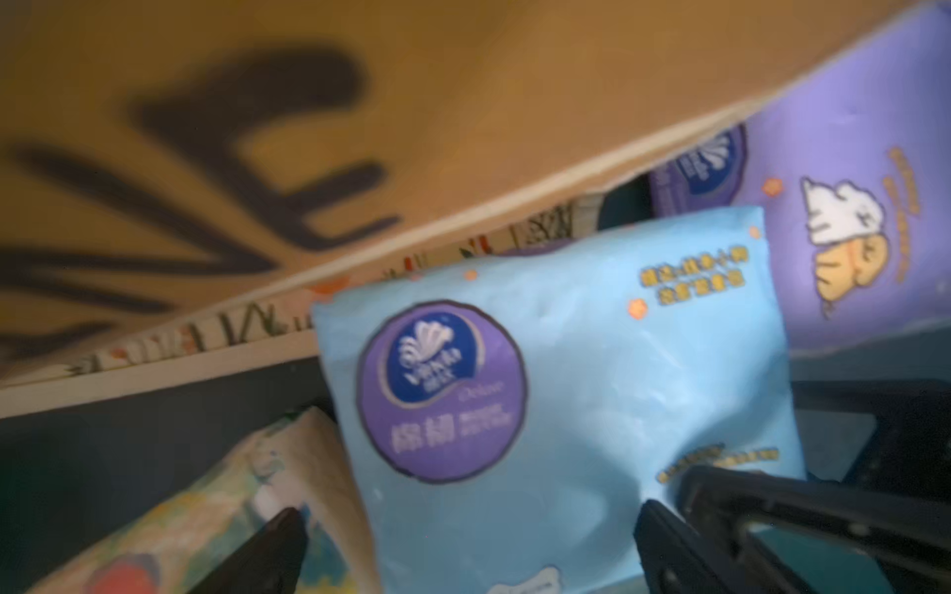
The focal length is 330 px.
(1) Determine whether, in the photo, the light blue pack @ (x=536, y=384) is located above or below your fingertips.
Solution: above
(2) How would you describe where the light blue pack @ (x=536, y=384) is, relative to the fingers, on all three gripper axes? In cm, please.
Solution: right: 1.8 centimeters / up: 2.8 centimeters / forward: 1.0 centimeters
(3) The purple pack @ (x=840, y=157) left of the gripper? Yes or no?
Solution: no
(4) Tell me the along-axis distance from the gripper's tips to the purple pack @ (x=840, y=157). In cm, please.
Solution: 4.7 centimeters
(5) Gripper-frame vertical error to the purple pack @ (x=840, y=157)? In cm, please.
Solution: up: 8.0 centimeters
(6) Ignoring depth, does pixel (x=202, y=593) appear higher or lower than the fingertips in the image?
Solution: lower
